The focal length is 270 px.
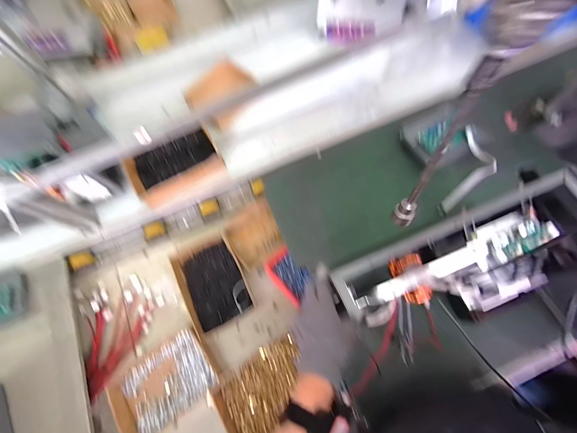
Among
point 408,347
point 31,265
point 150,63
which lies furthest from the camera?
point 150,63

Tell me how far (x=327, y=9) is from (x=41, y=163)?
0.814 m

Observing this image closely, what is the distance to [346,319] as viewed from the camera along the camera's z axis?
16.05 inches

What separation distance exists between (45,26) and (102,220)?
682 millimetres

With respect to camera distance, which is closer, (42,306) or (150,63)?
(42,306)

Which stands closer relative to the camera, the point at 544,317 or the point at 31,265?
the point at 544,317

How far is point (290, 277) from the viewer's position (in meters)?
0.696

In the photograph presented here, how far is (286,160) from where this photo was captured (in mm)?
727

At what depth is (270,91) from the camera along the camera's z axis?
88.7cm

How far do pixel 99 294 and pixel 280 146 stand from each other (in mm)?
610

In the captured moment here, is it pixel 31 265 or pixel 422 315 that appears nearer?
pixel 422 315

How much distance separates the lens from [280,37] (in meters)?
0.891

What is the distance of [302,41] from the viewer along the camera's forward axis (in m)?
0.877

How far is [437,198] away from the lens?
25.16 inches

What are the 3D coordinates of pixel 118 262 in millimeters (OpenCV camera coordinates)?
(-455, 123, 731)

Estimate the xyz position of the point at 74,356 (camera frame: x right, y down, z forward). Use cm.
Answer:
(-46.6, 30.5, 59.5)

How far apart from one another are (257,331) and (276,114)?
1.942ft

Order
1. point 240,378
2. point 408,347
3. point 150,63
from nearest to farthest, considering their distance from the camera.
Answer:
point 408,347 → point 240,378 → point 150,63

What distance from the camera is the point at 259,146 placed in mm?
750

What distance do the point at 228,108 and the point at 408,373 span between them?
0.823 meters

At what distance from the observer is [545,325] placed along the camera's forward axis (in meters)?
0.563

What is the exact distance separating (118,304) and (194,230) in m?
0.262

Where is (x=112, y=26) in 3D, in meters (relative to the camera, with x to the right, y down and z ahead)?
(-0.644, -0.694, 0.995)
